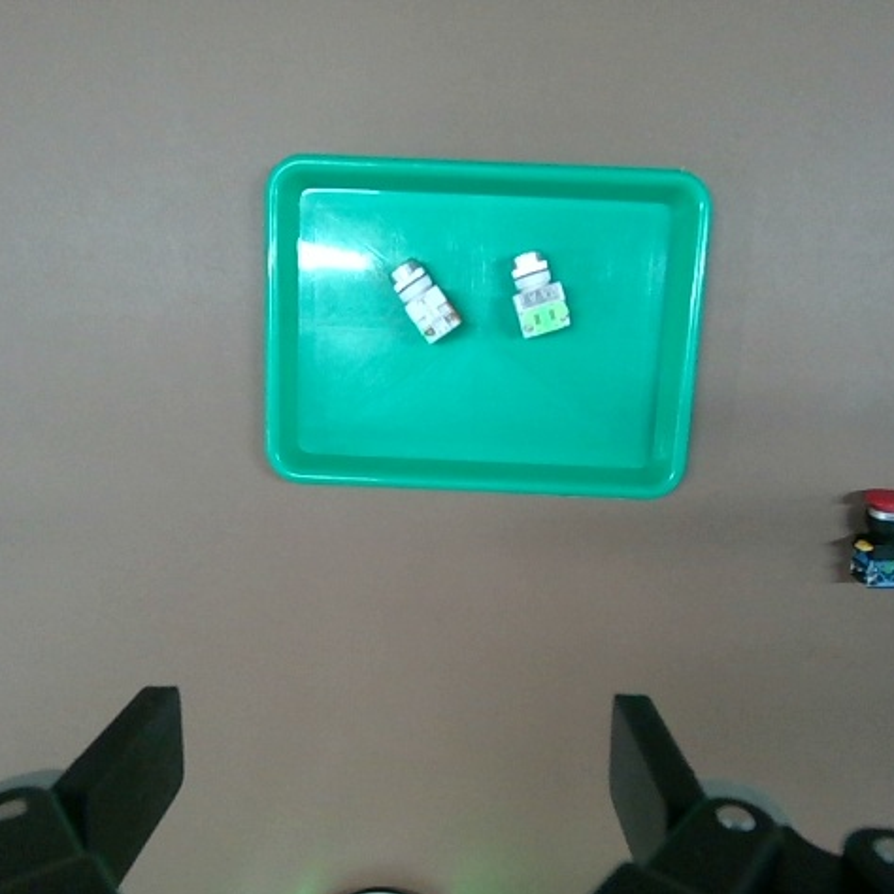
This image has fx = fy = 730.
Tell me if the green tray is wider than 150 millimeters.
yes
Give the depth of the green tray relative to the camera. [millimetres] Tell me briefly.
Somewhere near 604 millimeters.
